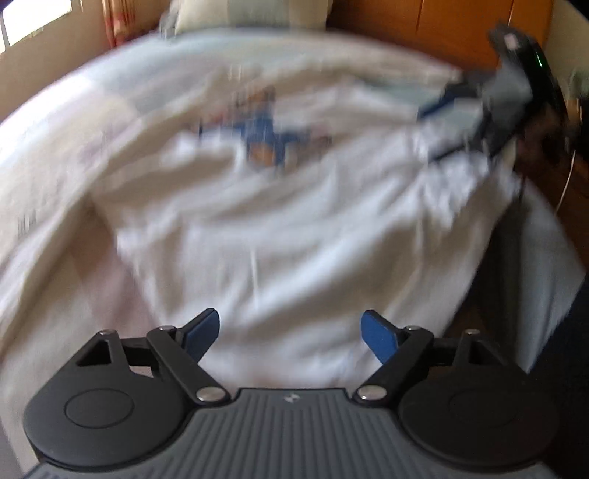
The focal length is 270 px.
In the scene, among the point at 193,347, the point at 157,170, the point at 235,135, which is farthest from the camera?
the point at 235,135

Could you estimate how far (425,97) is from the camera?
385 mm

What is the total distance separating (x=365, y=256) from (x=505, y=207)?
209mm

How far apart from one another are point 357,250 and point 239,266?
0.284 ft

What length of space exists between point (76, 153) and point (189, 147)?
22.9 centimetres

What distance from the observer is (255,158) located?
0.847ft

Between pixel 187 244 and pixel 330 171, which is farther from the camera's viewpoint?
pixel 330 171

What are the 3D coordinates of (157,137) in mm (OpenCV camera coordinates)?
(-158, -129, 274)

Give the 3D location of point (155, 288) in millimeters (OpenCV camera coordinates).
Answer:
(-100, 29, 182)

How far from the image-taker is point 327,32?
672 millimetres

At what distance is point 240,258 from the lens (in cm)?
19.5

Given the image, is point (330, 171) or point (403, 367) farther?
point (330, 171)

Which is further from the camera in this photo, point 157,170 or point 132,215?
point 157,170

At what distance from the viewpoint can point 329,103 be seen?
335 millimetres

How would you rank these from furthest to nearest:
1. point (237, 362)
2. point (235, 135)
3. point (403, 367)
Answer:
1. point (235, 135)
2. point (237, 362)
3. point (403, 367)

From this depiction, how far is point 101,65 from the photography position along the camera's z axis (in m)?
0.69

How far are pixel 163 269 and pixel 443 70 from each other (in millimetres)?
717

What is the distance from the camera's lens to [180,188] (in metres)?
0.23

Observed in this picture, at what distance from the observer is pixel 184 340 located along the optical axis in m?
0.10

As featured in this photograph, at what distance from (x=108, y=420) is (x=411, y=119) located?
41.2 cm

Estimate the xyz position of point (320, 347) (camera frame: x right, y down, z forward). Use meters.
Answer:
(0.017, 0.060, 0.161)

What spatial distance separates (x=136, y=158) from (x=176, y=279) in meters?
0.16

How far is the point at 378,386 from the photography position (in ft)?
0.20
